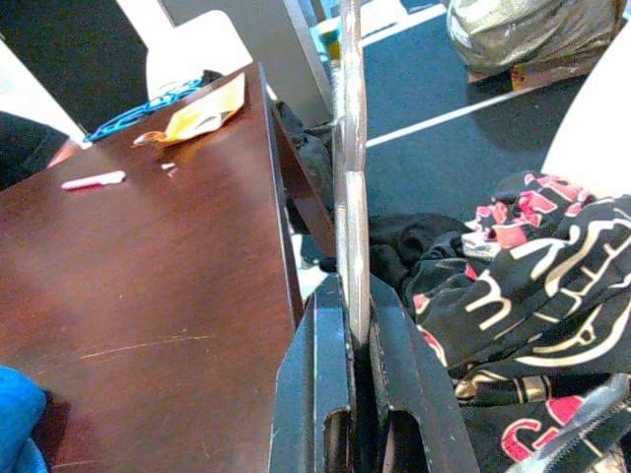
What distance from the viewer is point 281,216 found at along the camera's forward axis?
0.307 m

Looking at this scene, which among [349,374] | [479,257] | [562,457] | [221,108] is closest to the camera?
[349,374]

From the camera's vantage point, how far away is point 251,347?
0.220 metres

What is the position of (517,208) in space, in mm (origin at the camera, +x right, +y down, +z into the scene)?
(188, -22, 370)

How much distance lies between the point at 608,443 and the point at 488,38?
4.601ft

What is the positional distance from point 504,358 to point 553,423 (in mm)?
50

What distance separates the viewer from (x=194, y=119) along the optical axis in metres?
0.524

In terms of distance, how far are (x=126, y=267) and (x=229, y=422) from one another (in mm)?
202

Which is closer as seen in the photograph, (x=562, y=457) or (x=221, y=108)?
(x=562, y=457)

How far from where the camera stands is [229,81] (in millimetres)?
612

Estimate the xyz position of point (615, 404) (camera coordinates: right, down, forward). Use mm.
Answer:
(204, 117, 270)

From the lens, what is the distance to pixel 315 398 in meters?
0.066

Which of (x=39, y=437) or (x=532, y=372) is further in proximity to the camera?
(x=532, y=372)

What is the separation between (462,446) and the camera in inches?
2.40

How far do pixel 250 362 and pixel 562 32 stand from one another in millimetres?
1583

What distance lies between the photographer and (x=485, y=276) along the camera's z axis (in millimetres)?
302

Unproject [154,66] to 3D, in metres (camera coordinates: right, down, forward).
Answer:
(-0.397, -0.410, 0.992)

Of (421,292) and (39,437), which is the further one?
(421,292)

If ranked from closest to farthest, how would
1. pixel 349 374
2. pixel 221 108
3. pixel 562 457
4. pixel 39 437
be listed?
pixel 349 374, pixel 39 437, pixel 562 457, pixel 221 108

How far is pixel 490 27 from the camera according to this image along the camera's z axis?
51.77 inches

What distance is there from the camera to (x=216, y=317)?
0.249 metres

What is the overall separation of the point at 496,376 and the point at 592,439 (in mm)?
66

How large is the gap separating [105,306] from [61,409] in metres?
0.083
